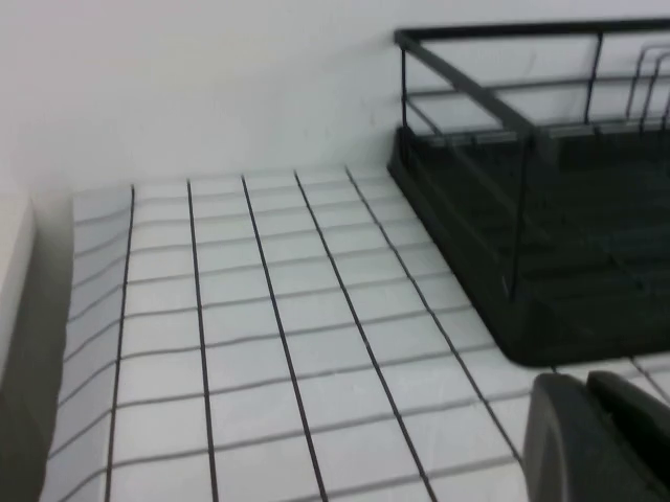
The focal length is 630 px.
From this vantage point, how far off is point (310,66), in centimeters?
It's roughly 56.3 centimeters from the lens.

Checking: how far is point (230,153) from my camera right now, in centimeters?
Depth: 59.1 centimeters.

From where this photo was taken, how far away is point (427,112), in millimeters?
613 millimeters.

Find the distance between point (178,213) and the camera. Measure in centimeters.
The depth is 54.1 centimeters.

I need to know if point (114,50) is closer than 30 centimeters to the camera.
Nope.

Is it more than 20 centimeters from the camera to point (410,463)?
Yep.

